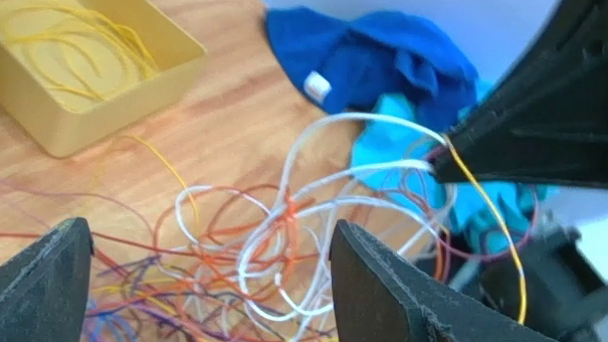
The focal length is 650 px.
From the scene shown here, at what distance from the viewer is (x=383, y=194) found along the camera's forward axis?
2.330 feet

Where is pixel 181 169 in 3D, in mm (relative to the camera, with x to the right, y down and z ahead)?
(-113, -1, 589)

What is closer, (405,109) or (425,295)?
(425,295)

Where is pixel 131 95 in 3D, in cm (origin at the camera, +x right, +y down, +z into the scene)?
(-14.9, -6.5, 54.5)

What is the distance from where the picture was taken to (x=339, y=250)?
5.67 inches

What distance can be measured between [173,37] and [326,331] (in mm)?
312

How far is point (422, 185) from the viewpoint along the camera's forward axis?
2.394 ft

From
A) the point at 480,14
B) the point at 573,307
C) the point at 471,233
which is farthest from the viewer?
the point at 480,14

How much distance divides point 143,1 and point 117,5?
3.7cm

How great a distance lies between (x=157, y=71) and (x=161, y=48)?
24 millimetres

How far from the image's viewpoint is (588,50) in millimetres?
279

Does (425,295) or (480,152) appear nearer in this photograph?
(425,295)

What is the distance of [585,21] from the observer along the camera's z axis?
0.930ft

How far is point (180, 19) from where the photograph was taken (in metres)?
0.74

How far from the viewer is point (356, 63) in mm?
768

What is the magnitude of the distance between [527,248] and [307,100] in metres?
0.32

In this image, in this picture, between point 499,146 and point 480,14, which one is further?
point 480,14

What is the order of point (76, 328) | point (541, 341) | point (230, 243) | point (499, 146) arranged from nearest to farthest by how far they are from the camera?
1. point (541, 341)
2. point (76, 328)
3. point (499, 146)
4. point (230, 243)

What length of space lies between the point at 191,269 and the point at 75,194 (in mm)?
112

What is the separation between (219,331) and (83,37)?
334 millimetres

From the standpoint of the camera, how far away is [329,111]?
762 millimetres

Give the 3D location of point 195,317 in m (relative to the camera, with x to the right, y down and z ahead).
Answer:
(-0.084, 0.112, 0.494)

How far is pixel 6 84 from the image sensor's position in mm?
509
